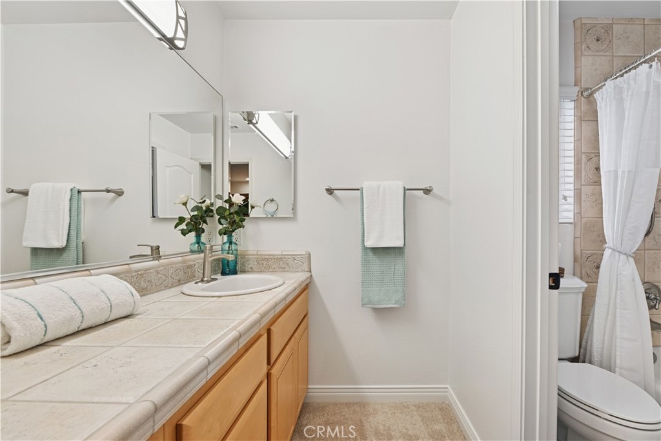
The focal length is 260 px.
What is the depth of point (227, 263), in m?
1.496
